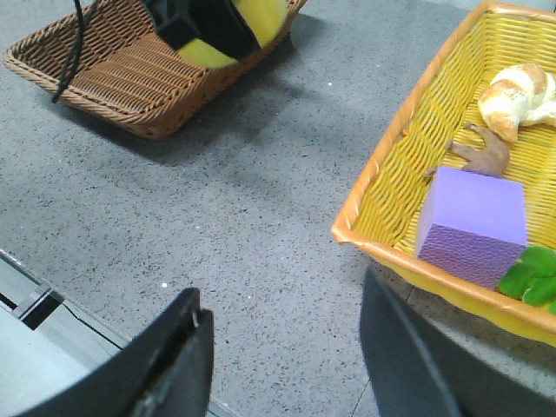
Splitting the photo into two halves along a vertical line through the gripper, is the purple block at column 473, row 226 missing from the left or right part? left
Sliding the tape at column 261, row 19 toward the croissant at column 521, row 95? Push it left or right, as the camera sees it? right
To approach the croissant at column 521, row 95, should a gripper at the image's centre head right or left in the picture? right
After a 90-degree counterclockwise rotation of the image, is the purple block at column 473, row 226 positioned above or below the tape at column 261, row 19? above
In a y-up frame laid over the photo, is the y component of the offset vector from the tape at column 261, row 19 toward the purple block at column 473, row 226 positive or negative? negative
Going by the picture, should the green leaf at column 534, row 274 be shifted left or right to make it more off-centre? right
